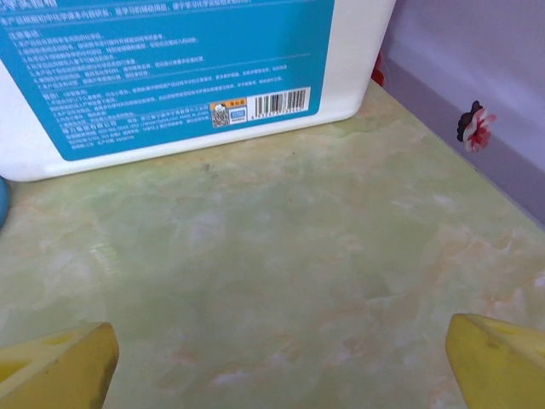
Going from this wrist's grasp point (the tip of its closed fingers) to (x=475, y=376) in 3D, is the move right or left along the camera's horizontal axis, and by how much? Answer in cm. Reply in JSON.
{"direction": "right", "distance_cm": 4.8}

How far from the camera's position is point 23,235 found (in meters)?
0.20

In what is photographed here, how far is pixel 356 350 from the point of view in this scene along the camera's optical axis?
0.16 meters

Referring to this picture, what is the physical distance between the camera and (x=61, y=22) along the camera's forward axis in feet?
0.52

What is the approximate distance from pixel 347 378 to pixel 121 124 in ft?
0.63

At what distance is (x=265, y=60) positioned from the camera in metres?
0.21

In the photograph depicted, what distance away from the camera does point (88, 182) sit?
0.751 ft

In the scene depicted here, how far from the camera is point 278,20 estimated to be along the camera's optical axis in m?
0.19

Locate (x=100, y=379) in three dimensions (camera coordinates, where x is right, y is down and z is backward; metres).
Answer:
(-0.046, 0.046, -0.086)

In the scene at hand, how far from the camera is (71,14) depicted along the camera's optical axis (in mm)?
156

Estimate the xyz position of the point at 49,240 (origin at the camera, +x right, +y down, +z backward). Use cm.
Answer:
(-13.4, 2.1, -19.6)

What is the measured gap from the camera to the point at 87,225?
0.20m

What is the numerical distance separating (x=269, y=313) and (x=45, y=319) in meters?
0.11

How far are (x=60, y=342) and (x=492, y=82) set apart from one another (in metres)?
0.34

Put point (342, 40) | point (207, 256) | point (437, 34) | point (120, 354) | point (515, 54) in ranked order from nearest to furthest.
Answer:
point (120, 354) < point (207, 256) < point (342, 40) < point (515, 54) < point (437, 34)

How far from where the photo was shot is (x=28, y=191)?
0.22m

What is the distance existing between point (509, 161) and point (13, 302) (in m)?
0.37

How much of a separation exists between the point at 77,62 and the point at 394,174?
0.21 metres

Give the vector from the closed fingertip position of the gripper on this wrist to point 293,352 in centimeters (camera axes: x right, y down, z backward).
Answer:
(0.7, 3.3, -6.3)

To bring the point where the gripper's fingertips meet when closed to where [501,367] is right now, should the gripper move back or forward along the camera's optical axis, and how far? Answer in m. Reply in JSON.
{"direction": "back", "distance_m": 0.022}

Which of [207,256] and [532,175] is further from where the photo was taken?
[532,175]

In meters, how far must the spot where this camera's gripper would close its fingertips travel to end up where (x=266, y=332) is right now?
0.07

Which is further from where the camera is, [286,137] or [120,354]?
[286,137]

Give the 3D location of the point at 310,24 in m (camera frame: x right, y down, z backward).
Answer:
(0.022, -0.110, -0.200)

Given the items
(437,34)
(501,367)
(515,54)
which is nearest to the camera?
(501,367)

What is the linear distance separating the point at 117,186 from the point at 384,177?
0.614ft

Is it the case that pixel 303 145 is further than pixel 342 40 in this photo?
Yes
